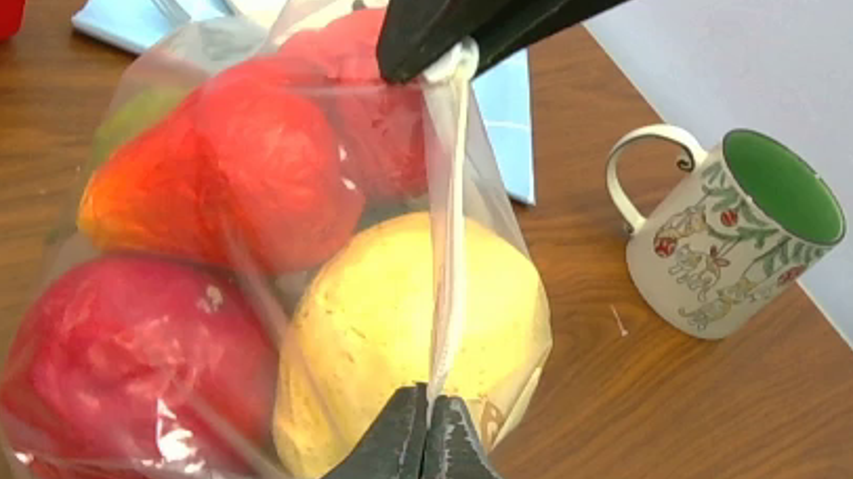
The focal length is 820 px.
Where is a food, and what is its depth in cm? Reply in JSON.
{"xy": [236, 183], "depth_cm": 20.0}
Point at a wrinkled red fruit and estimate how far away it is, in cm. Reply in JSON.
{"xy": [375, 116], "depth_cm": 21.2}
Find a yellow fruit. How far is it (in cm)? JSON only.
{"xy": [362, 326], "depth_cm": 17.7}
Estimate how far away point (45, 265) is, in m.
0.378
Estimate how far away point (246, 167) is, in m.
0.200
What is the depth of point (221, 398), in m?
0.192
